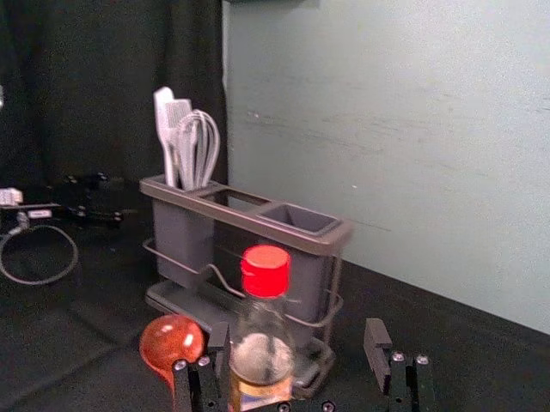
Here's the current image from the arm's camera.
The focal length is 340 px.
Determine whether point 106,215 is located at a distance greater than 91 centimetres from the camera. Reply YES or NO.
NO

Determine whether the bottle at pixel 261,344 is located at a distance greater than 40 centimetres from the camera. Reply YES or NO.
NO

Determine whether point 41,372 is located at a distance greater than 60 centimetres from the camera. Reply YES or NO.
NO

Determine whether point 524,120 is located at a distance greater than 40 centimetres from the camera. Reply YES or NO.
YES

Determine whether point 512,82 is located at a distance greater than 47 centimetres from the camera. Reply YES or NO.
YES

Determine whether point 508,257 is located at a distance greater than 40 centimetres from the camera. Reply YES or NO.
YES

